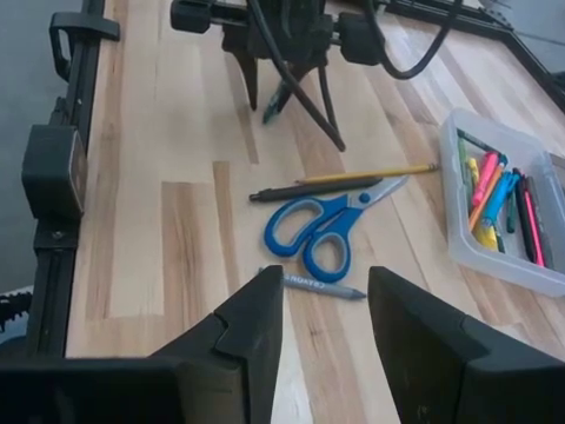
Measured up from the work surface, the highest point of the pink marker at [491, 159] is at 3 cm.
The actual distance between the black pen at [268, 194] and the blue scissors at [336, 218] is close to 6 cm.
